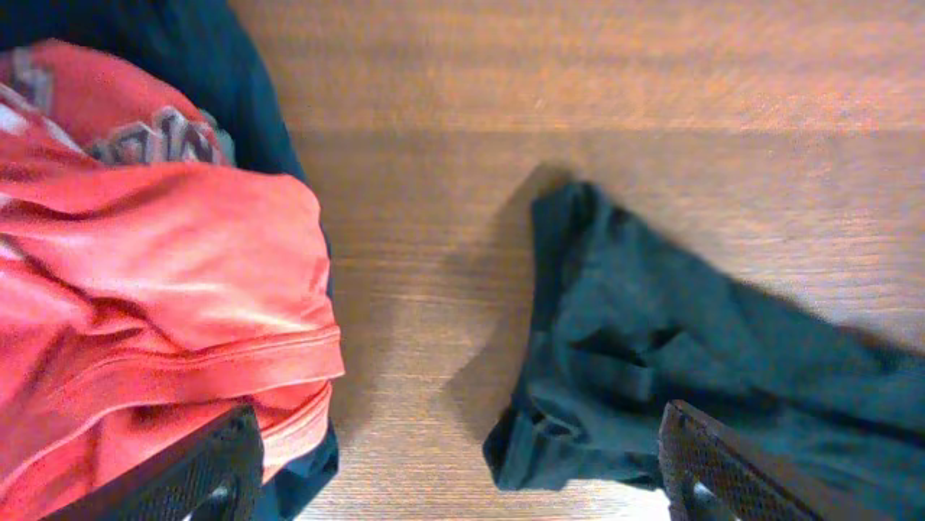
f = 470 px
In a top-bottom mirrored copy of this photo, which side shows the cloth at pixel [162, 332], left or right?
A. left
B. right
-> A. left
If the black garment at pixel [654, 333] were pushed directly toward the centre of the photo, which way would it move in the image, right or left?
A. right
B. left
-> B. left
